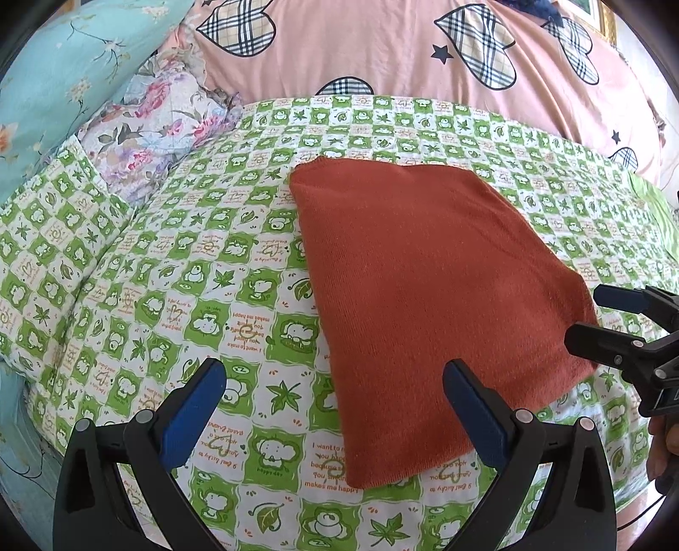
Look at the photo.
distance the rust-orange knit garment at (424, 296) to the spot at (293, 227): 17.2 centimetres.
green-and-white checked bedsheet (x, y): (191, 296)
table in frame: False.
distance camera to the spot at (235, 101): 45.8 centimetres.
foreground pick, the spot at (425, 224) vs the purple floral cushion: The spot at (425, 224).
